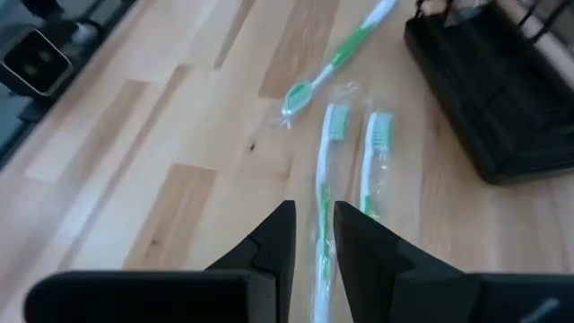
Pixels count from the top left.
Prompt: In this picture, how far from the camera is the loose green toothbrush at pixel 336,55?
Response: Approx. 25.4 centimetres.

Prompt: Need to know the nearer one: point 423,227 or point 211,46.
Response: Point 423,227.

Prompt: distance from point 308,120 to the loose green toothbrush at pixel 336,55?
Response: Approx. 7.2 centimetres.

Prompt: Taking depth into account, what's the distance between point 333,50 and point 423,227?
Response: Approx. 16.9 centimetres.

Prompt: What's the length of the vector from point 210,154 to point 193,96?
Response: Approx. 6.5 centimetres.

